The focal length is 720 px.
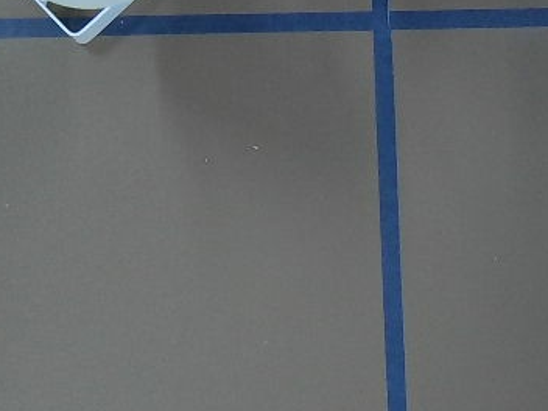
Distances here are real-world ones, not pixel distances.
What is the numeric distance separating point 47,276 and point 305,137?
0.154m

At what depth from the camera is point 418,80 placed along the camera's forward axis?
1.272 feet

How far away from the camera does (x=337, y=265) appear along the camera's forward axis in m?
0.385

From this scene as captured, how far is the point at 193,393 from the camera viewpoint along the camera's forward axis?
384mm

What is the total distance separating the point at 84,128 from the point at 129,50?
0.047m

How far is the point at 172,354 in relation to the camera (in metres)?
0.385

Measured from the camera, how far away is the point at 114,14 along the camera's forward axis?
0.387 metres

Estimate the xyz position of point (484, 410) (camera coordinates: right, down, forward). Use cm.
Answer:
(11.4, 11.1, 38.0)

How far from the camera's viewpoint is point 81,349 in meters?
0.387

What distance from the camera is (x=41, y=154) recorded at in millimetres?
391

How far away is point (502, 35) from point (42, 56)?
0.244 metres

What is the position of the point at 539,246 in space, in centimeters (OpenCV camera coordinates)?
(14.4, 2.2, 38.2)

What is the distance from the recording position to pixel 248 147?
1.275 ft

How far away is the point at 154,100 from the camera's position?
0.391m

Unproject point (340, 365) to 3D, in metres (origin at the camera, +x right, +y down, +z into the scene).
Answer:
(0.035, 0.085, 0.383)

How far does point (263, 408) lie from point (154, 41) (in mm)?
203

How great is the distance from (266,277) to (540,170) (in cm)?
15.9

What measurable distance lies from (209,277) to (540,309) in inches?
7.07
